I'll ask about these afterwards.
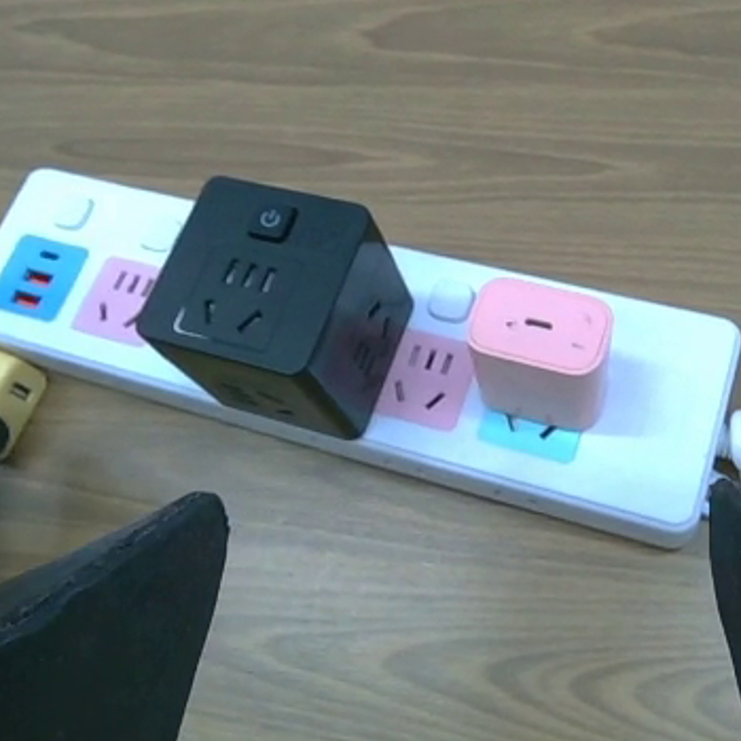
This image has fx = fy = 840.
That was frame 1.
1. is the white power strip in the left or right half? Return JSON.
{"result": "right"}
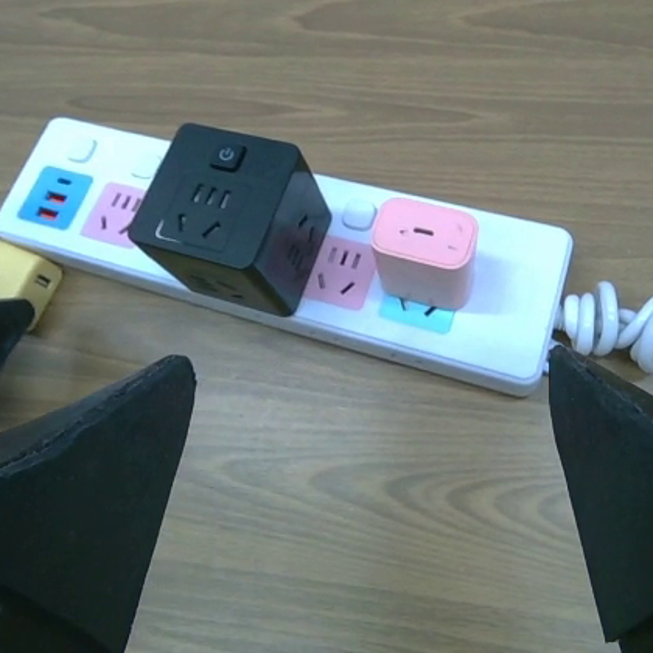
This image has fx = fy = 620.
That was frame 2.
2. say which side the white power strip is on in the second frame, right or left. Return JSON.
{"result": "right"}
